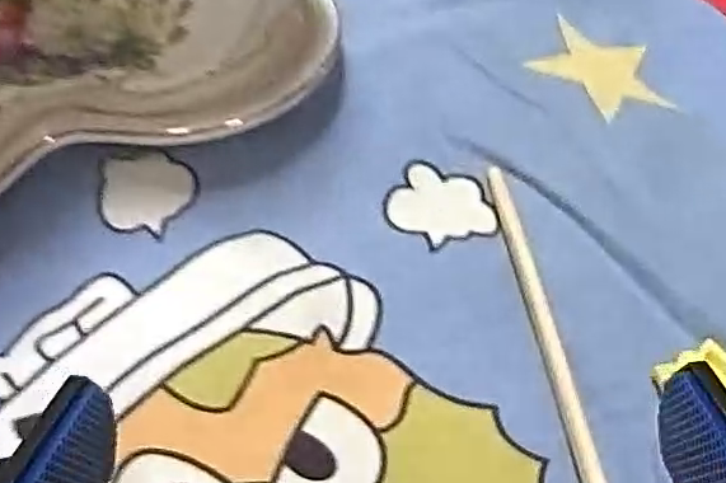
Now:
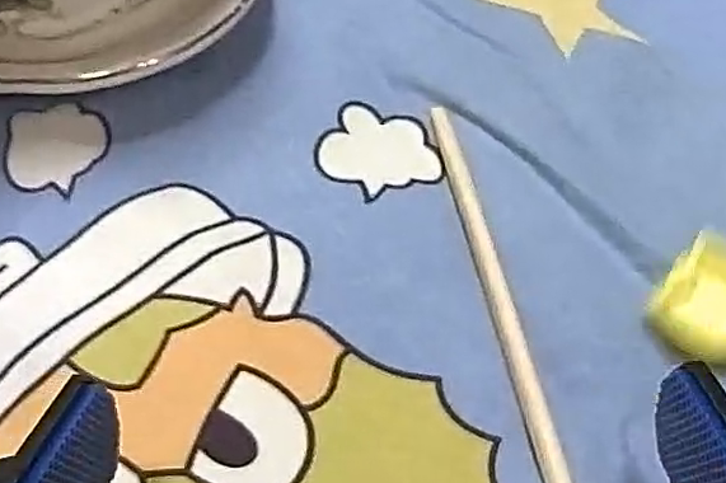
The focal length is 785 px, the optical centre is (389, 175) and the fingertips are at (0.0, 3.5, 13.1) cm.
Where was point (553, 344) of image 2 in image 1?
[594, 378]
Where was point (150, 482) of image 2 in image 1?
out of view
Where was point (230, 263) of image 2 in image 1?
[310, 302]
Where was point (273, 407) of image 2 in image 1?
[350, 429]
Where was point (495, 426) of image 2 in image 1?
[543, 448]
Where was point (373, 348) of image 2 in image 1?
[438, 380]
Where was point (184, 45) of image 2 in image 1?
[268, 106]
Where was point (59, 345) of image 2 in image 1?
[155, 370]
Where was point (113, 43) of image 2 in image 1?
[204, 102]
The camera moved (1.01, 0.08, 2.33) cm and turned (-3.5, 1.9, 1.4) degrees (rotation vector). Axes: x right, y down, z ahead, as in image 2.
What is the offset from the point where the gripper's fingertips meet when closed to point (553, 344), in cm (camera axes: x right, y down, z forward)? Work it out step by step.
Same point in image 1: (594, 378)
Lens distortion: too large to triangulate
Depth ≈ 16.4 cm
Right of the camera = (x - centre x) × depth / focal length = (553 - 389) × 16.4 / 785 = 3.4 cm
Down from the camera = (y - centre y) × depth / focal length = (344 - 175) × 16.4 / 785 = 3.5 cm
Offset = (right, down, depth) - fingertips = (3.4, 3.5, 16.4) - (0.0, 3.5, 13.1) = (3.4, 0.0, 3.3) cm
Between the fingers? no
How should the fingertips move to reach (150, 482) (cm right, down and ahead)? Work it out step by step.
Same point in image 1: out of view, so can't triangulate
Depth ≈ 13.8 cm
Right of the camera ≈ -4.6 cm
Down from the camera ≈ 5.9 cm
Offset = (right, down, depth) - fingertips = (-4.6, 5.9, 13.8) - (0.0, 3.5, 13.1) = (-4.6, 2.4, 0.7) cm
Between the fingers? no
